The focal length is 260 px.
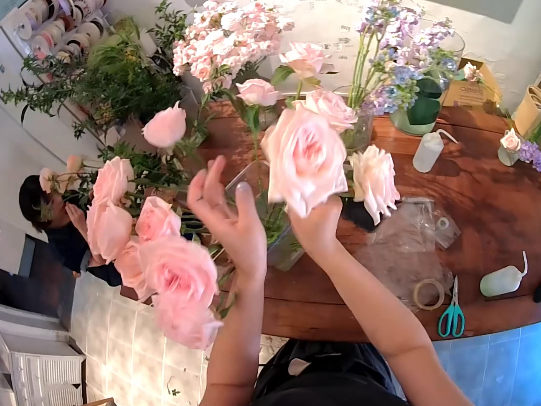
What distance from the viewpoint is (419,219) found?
0.657 m

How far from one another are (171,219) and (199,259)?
0.321ft

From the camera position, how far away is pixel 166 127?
300 mm

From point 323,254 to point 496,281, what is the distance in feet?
1.736

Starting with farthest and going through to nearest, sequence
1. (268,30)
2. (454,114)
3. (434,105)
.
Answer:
1. (454,114)
2. (434,105)
3. (268,30)

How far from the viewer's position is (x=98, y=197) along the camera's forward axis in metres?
0.303

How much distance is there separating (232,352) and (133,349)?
1857 mm

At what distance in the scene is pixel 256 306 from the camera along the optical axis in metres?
0.327

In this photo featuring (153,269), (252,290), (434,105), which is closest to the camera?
(153,269)

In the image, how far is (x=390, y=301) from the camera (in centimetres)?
32.1

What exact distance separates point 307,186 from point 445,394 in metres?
0.305

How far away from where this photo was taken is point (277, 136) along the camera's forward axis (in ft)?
0.731

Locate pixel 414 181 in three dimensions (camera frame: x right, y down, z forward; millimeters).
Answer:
(451, -70, 719)

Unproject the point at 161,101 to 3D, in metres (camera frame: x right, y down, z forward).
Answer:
(-0.356, -0.321, 0.729)

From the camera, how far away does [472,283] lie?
0.552 metres

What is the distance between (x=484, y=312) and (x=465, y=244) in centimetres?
22.1

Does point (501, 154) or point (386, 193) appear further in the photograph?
point (501, 154)

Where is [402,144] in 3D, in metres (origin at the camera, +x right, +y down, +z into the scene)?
(0.468, -0.213, 0.815)

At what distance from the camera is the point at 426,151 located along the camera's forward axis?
2.152 ft

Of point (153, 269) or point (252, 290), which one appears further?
point (252, 290)

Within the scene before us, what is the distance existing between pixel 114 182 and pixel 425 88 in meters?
0.816

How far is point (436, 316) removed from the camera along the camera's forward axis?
54.6 cm
